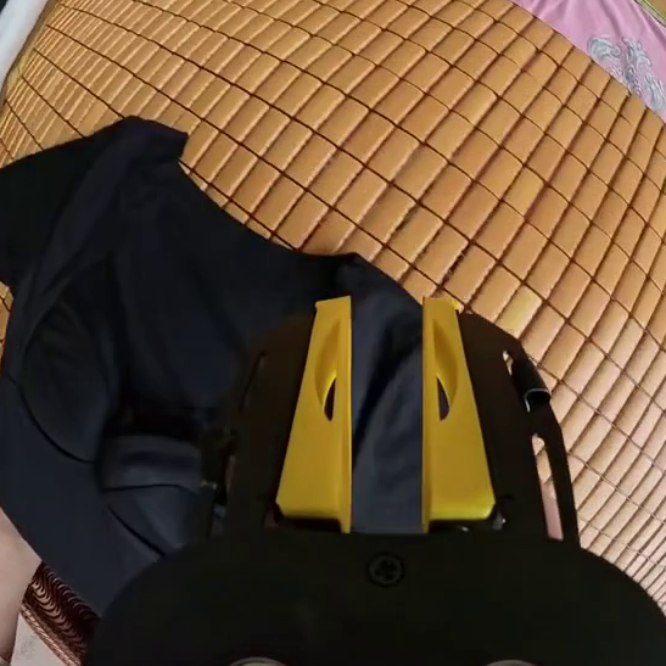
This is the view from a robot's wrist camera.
### i need the depth for the spot at pixel (564, 387)
8.8 inches

### Along the viewing direction, how far away is the spot at pixel (442, 609)?
1.6 inches

### Calculate the distance from the spot at pixel (93, 340) to the spot at pixel (658, 206).
20.2 inches

### please estimate depth for the spot at pixel (658, 206)
7.8 inches

